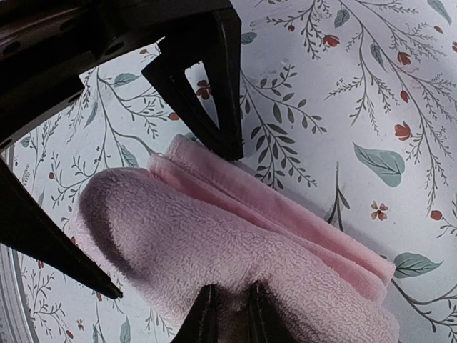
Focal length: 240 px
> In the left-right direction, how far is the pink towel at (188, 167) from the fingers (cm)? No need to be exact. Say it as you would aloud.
left: three centimetres
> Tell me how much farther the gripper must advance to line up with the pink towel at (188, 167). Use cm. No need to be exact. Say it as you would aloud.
seven centimetres
